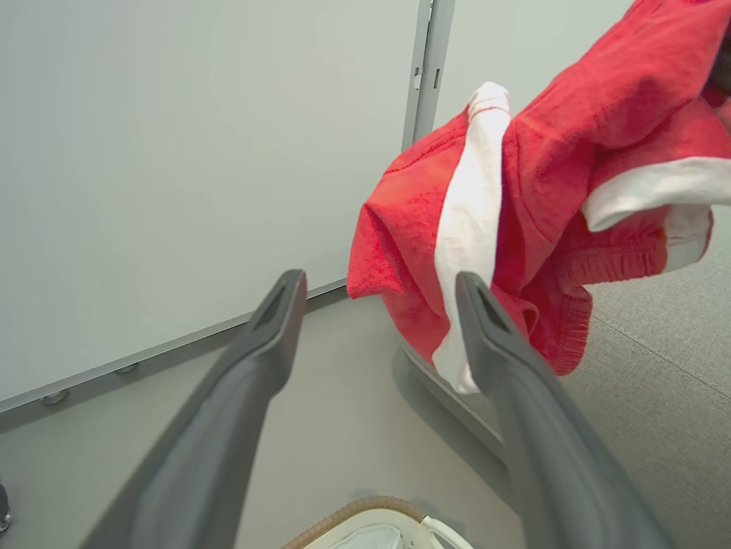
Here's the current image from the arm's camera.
The scene depth at the hanging garment at pixel (553, 199) is 0.136 meters.
The distance between the lens and point (593, 166) is 0.136 meters.
Judging by eye, point (294, 142) is 0.582 meters from the camera.
Looking at point (522, 172) and point (1, 517), what sits nearer the lens is point (522, 172).
The range from the camera to point (160, 162) is 0.478 meters.
Point (436, 204) appears at a camera distance of 0.156 meters.
From the viewpoint of this photo, point (294, 186) is 0.623 meters away.
